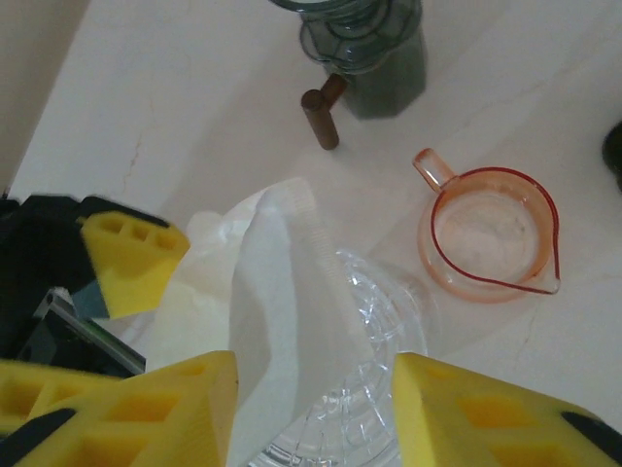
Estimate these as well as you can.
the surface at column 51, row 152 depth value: 52.9 cm
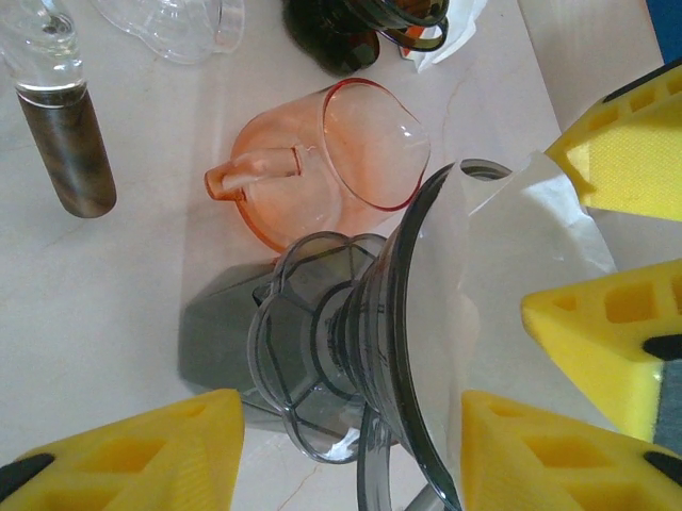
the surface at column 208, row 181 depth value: 20.6 cm
